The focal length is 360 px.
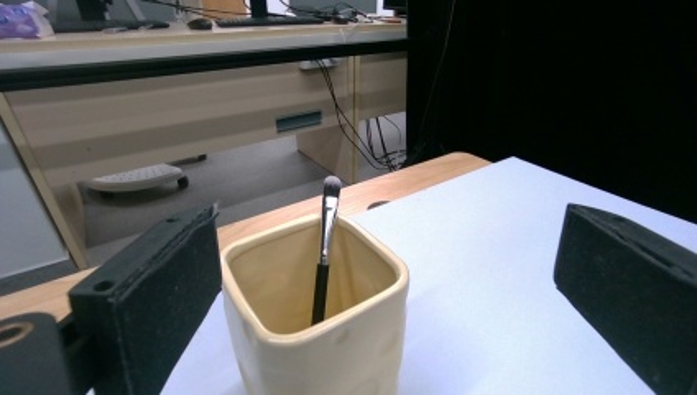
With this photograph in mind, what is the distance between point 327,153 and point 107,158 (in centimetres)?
100.7

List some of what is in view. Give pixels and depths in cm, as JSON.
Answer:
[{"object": "brush", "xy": [326, 247], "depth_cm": 21.1}]

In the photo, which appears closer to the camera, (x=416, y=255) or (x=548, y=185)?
(x=416, y=255)

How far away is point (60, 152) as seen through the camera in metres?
1.10

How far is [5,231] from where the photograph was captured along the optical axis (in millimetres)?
1087

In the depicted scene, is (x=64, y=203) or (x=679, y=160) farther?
(x=64, y=203)

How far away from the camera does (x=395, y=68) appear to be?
1.66 meters

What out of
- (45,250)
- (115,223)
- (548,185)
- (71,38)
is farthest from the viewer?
(115,223)

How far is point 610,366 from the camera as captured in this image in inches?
9.81

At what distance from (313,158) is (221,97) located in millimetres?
845

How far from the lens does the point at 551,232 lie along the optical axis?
39.0 cm

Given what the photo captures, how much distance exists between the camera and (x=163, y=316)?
0.07 m

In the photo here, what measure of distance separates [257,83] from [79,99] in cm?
56.0

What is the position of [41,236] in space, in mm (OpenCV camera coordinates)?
(-998, 126, 1149)

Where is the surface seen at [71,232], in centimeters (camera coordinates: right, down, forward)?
(-94.5, 12.1, 120.4)

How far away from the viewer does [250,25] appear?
138.2 centimetres

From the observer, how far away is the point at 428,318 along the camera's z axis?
28.7cm

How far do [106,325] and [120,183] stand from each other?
186.1 centimetres
